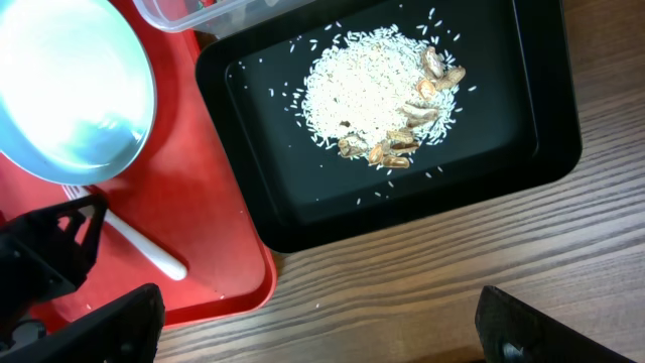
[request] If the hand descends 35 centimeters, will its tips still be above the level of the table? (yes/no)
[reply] No
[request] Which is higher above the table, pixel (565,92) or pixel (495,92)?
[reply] It's pixel (565,92).
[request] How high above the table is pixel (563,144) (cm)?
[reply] It's 2.6 centimeters up.
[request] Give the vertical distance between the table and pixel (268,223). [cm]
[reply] It's 1.7 centimeters up.
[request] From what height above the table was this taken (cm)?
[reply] The camera is at 30.0 centimeters.
